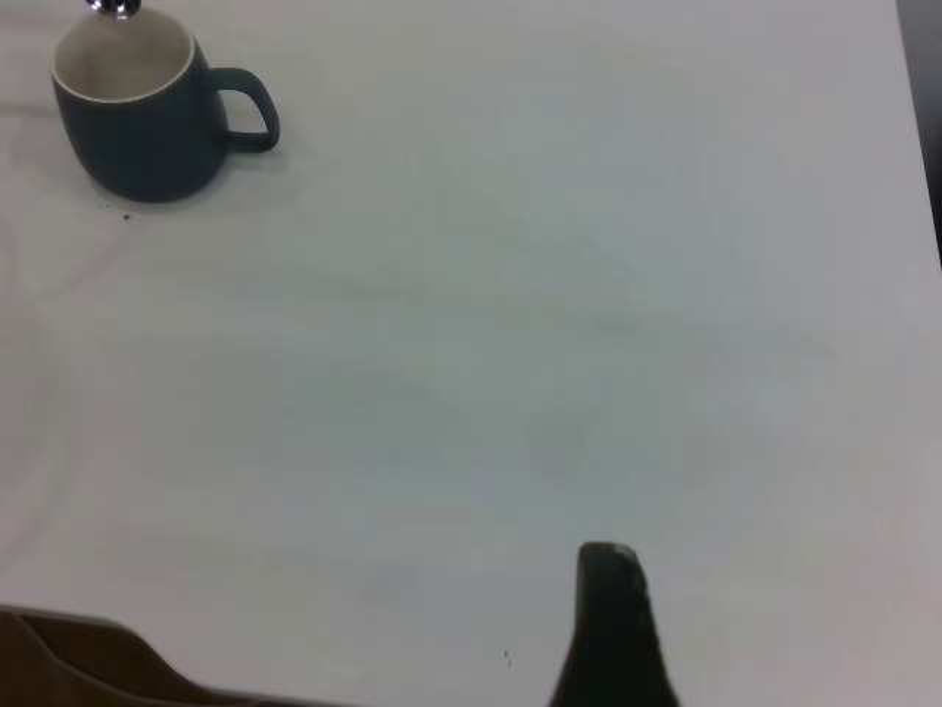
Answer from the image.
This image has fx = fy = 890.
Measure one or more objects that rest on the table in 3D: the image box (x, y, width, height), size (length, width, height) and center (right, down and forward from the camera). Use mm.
1. dark blue mug: [52, 9, 228, 193]; [114, 65, 96]; [-180, -143, 548] mm

